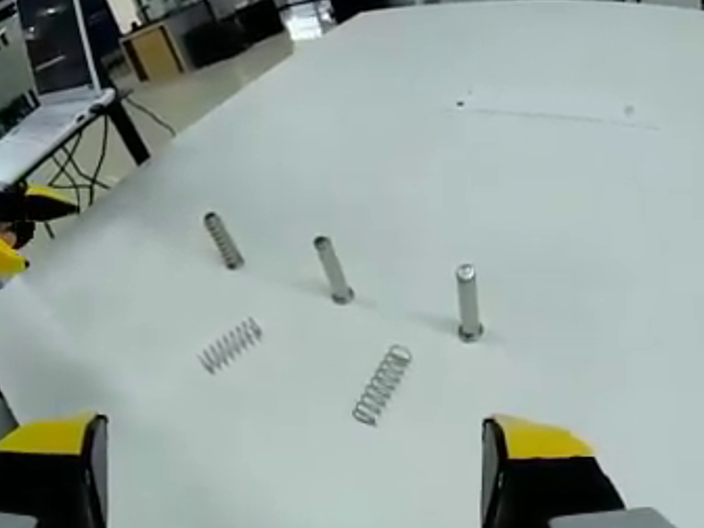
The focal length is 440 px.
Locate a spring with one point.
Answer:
(384,382)

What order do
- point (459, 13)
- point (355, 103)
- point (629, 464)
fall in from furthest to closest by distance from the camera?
point (459, 13) > point (355, 103) > point (629, 464)

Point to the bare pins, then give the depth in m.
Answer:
[332,269], 0.317 m

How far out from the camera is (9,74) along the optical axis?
394.6cm

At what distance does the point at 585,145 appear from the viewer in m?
0.405

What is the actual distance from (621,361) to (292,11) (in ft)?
18.598

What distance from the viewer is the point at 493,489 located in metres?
0.075

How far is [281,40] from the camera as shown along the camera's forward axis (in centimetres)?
434.1

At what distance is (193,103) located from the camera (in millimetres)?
3382

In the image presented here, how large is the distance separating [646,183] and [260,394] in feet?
1.229

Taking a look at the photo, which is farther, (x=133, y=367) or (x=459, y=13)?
(x=459, y=13)

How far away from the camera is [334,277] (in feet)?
1.063

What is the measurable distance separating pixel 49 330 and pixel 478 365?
435 mm

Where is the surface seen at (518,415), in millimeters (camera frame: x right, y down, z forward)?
(99, 89, 237)

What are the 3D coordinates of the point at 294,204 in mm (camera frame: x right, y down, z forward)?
(-60, -63, 460)

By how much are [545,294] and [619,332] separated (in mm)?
62

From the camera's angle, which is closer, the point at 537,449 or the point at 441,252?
the point at 537,449

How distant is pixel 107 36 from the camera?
4498 mm

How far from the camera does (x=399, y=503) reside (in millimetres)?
217
